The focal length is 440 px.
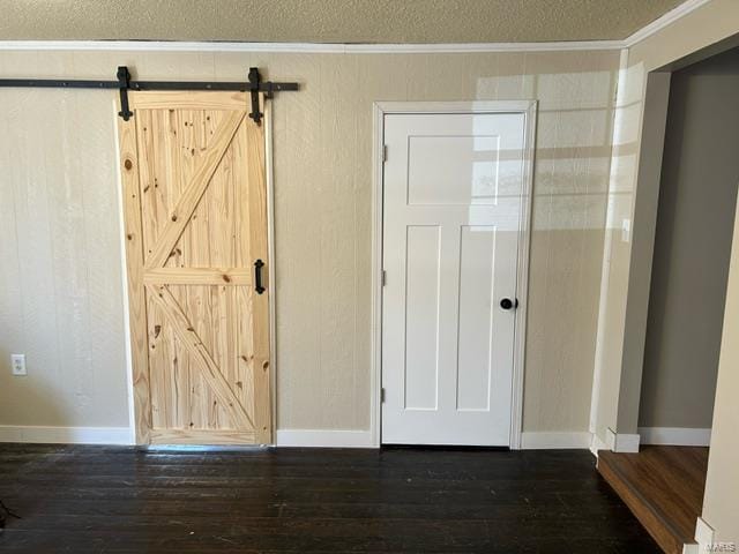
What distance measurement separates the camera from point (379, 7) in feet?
6.72

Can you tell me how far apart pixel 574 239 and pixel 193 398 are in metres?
2.56

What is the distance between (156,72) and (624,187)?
2.75 meters

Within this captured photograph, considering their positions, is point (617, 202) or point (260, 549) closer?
point (260, 549)

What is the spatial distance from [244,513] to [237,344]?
37.5 inches

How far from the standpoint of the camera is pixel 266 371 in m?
2.74

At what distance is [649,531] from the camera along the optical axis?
2062 mm

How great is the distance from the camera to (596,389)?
2715 mm

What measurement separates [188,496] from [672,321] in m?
2.85

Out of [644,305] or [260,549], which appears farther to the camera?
[644,305]

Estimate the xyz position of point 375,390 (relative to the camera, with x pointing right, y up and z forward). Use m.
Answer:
(0.04, -0.72, 2.76)

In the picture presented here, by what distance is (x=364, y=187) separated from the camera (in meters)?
2.63

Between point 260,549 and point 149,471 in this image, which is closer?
point 260,549

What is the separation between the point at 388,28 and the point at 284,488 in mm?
2516

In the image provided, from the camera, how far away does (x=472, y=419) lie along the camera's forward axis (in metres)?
2.77

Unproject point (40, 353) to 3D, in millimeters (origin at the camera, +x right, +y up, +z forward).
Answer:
(-2091, -489, 2795)

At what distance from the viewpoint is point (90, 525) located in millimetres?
2113

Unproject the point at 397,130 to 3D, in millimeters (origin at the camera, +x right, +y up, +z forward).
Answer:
(166, 856, 2574)

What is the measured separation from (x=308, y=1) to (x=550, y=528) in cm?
272

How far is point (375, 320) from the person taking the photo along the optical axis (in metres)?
2.71

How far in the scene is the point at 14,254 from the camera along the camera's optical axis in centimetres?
271
